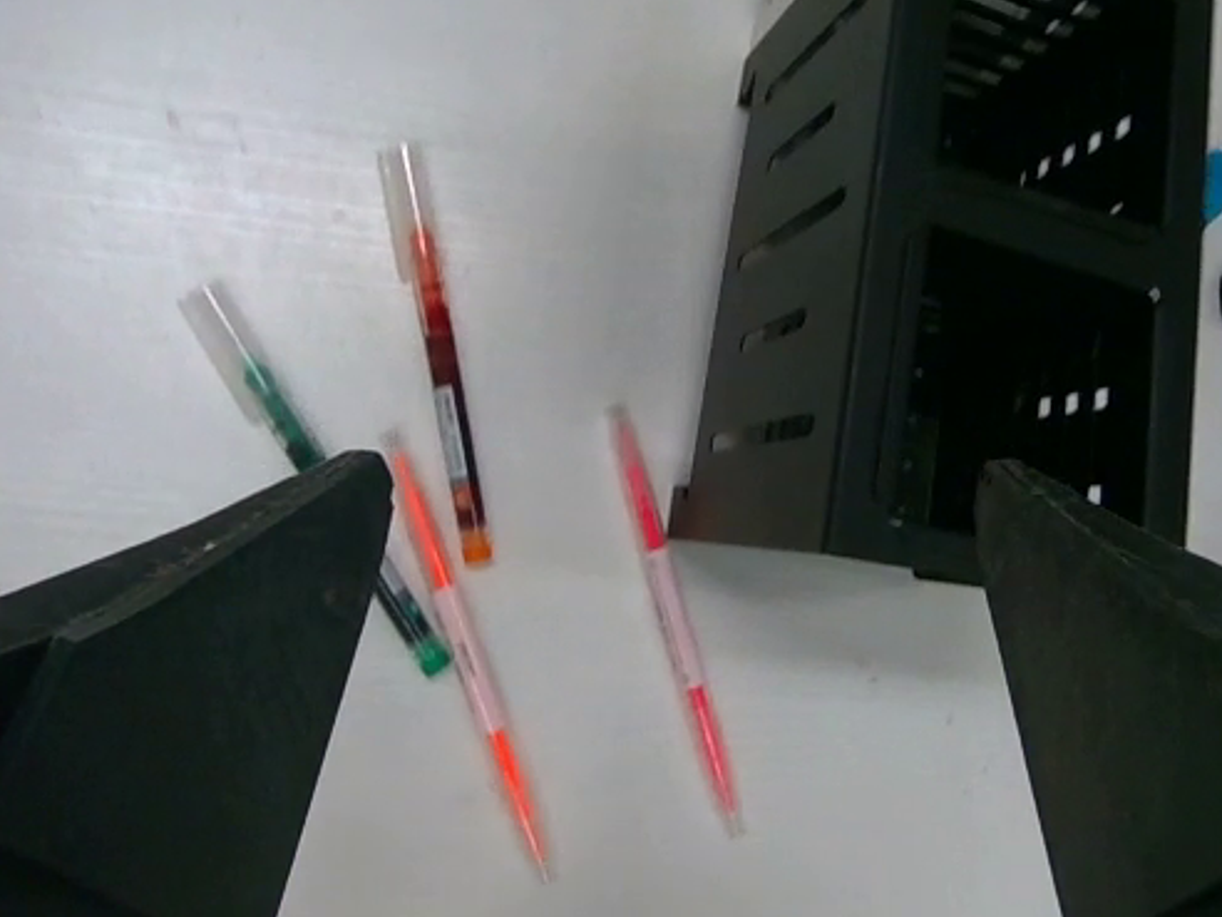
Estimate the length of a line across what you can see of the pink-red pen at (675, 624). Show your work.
True span ≈ 15.2 cm
Opposite edges: (614, 408), (734, 832)
Span in pixels = sqrt((734 - 614)^2 + (832 - 408)^2) = 441 px
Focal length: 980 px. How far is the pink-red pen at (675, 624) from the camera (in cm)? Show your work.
Distance from the camera = focal length * true span / span in pixels = 980 * 15.2 / 441 = 33.8 cm
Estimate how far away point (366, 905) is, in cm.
29.4
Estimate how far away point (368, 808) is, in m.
0.298
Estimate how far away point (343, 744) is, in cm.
29.8
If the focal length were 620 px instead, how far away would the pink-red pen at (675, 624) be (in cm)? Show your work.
Distance from the camera = focal length * true span / span in pixels = 620 * 15.2 / 441 = 21.4 cm
